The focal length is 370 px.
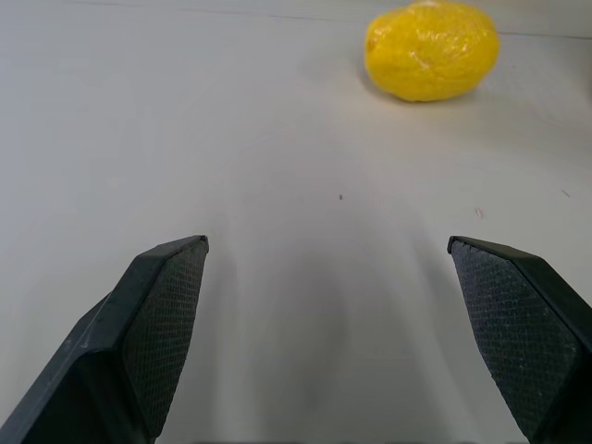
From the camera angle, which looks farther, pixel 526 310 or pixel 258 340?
pixel 258 340

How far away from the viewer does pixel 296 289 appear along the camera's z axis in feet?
0.409

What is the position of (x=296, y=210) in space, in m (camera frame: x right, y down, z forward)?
(0.000, -0.005, 0.148)

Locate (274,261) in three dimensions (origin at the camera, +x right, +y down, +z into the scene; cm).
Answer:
(-0.8, 1.3, 13.1)

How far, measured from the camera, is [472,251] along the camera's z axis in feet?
0.298

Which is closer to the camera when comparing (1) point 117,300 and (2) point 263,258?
(1) point 117,300

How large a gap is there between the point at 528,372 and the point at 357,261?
71 millimetres

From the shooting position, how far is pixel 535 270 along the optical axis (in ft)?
0.233

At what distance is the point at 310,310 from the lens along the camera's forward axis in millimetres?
120

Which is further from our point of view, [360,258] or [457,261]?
[360,258]

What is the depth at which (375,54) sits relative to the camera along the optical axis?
0.194 m

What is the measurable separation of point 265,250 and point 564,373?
94mm

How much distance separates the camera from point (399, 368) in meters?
0.110

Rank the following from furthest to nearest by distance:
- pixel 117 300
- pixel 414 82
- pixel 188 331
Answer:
pixel 414 82, pixel 188 331, pixel 117 300

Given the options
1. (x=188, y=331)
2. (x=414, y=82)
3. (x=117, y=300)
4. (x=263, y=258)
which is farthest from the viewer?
(x=414, y=82)

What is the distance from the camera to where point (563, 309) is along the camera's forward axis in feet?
0.203

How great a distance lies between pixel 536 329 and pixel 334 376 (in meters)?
0.058

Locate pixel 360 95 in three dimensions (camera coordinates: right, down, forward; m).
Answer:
(0.038, -0.075, 0.213)

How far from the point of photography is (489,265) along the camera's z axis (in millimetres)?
82

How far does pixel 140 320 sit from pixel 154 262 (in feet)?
0.045

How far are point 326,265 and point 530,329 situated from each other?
0.238ft

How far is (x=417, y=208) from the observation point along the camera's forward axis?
0.154m
